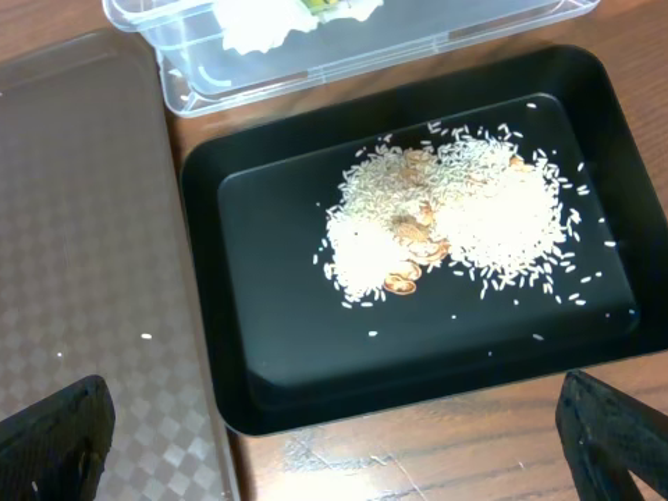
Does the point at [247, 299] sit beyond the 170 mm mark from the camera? yep
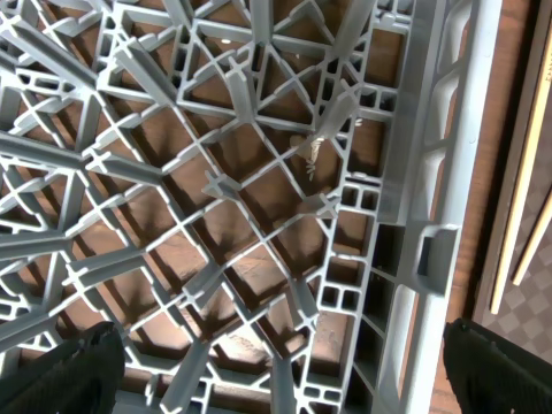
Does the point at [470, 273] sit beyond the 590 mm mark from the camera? nope
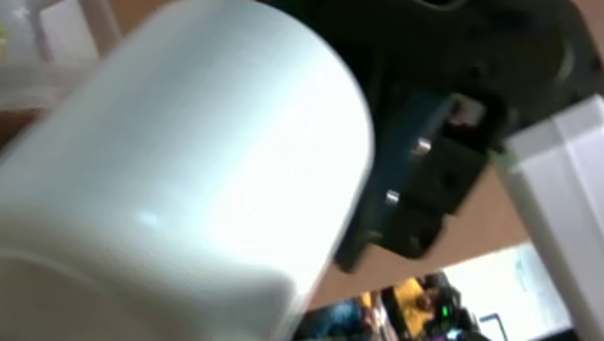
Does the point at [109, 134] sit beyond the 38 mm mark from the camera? yep
